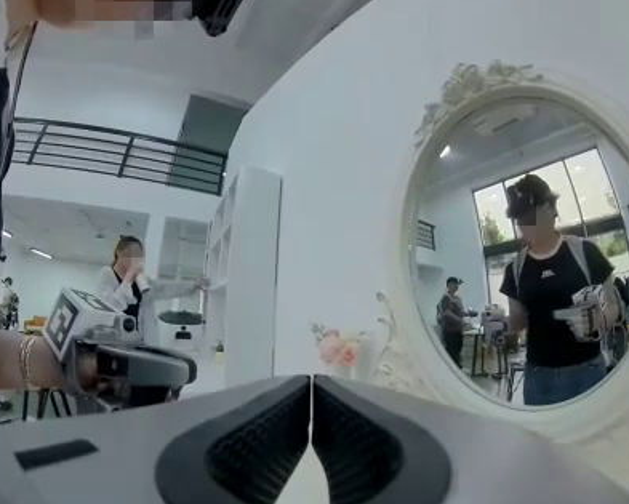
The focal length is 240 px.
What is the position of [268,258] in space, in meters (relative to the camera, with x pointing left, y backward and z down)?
(0.240, -1.241, 0.033)

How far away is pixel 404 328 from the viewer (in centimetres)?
48.5

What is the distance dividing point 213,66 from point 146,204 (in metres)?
2.87

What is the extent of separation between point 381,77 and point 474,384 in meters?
0.90

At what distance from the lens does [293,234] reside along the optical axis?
1.12 meters

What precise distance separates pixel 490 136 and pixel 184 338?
272.1 cm

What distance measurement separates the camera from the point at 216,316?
161.1 centimetres

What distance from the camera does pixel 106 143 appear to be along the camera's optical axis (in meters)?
2.90

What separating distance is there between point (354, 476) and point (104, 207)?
3.96 m

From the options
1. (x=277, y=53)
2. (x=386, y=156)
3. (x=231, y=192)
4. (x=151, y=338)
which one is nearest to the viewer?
(x=386, y=156)

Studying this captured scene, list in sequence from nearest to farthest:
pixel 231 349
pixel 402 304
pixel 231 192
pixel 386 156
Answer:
1. pixel 402 304
2. pixel 386 156
3. pixel 231 349
4. pixel 231 192

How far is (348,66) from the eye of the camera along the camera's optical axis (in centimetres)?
90.6

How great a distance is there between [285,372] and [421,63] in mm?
1226

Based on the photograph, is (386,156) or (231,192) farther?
(231,192)

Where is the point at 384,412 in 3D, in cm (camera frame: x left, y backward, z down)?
(-2.4, -7.1, 5.4)

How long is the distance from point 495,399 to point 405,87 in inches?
30.66

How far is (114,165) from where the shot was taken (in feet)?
9.69

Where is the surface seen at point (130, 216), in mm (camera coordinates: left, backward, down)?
(2634, -2991, -519)

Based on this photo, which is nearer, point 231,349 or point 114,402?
point 114,402

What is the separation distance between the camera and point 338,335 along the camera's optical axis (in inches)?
24.61

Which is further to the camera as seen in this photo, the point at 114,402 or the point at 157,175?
the point at 157,175

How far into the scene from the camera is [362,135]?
753 mm

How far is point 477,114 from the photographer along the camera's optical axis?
0.42 meters
